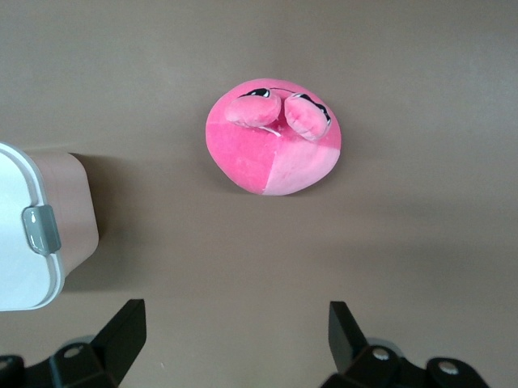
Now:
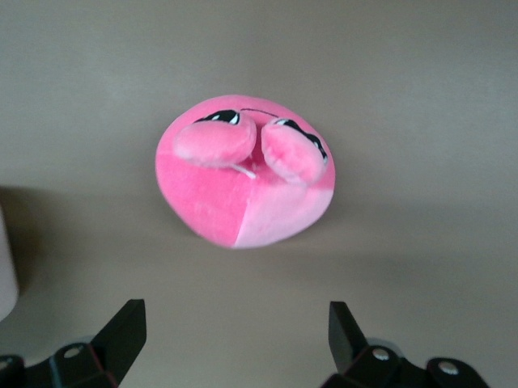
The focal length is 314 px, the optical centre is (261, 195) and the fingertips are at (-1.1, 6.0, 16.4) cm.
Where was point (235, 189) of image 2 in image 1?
[266, 145]
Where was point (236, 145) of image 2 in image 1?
[268, 111]
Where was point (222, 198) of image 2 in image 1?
[256, 152]
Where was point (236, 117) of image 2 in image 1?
[267, 93]
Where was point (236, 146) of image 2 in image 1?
[268, 111]
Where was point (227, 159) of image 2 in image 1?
[262, 120]
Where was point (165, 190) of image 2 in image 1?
[213, 151]
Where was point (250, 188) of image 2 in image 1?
[277, 143]
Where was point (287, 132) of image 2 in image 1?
[302, 102]
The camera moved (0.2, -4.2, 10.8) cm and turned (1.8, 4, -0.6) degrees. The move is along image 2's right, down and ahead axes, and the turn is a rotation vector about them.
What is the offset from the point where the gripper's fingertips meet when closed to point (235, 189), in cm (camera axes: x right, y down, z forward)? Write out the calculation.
Same point in image 1: (266, 145)
Lens distortion: small
With the camera's turn undone = (266, 145) rotated by (-1.8, -4, 0.6) degrees = (245, 155)
Shift in y = 155 - 189 = -34 px
Pixels from centre = 155 - 195 = -40 px
Depth = (focal length * move down - pixels from centre * move ahead) / shift = (314 * (-4.2) - (-40) * 10.8) / (-34) = (-1318.8 - (-432)) / (-34) = -886.8 / (-34) = 26.1 cm
Right of the camera = (x - centre x) * depth / focal length = (235 - 261) * 26.1 / 314 = -2.2 cm
Down from the camera = (y - centre y) * depth / focal length = (189 - 195) * 26.1 / 314 = -0.5 cm
Offset = (right, down, depth) - fingertips = (-2.2, -0.5, 26.1) - (-1.1, 6.0, 16.4) = (-1.1, -6.5, 9.7) cm
Between the fingers? no
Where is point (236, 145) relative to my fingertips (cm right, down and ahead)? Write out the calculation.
Same point in image 1: (268, 111)
Lens distortion: small
With the camera's turn undone = (268, 111) rotated by (-1.8, -4, 0.6) degrees = (247, 121)
Shift in y = 121 - 145 = -24 px
Pixels from centre = 121 - 195 = -74 px
Depth = (focal length * move down - pixels from centre * move ahead) / shift = (314 * (-4.2) - (-74) * 10.8) / (-24) = (-1318.8 - (-799.2)) / (-24) = -519.6 / (-24) = 21.7 cm
Right of the camera = (x - centre x) * depth / focal length = (236 - 261) * 21.7 / 314 = -1.7 cm
Down from the camera = (y - centre y) * depth / focal length = (145 - 195) * 21.7 / 314 = -3.5 cm
Offset = (right, down, depth) - fingertips = (-1.7, -3.5, 21.7) - (-1.1, 6.0, 16.4) = (-0.6, -9.5, 5.3) cm
Between the fingers? no
